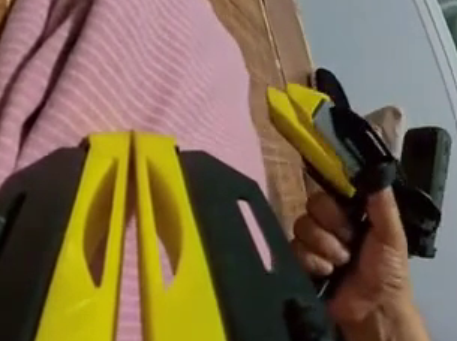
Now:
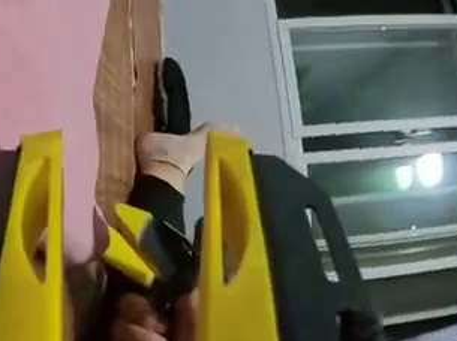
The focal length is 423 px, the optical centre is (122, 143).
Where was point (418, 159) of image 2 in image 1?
out of view
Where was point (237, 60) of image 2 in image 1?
[387, 36]
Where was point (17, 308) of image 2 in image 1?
moved
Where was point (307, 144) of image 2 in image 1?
out of view
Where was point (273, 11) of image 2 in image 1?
out of view
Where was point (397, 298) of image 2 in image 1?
out of view
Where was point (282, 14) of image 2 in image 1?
out of view
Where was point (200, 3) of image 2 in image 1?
out of view
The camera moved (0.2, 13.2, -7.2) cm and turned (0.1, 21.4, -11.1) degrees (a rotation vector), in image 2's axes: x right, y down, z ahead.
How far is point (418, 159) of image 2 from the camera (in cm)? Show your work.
Same point in image 1: out of view, so can't triangulate
Estimated depth ~ 224.7 cm
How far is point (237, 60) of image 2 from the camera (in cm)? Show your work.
Same point in image 1: (387, 36)
Lens distortion: too large to triangulate
Estimated depth ~ 243.9 cm
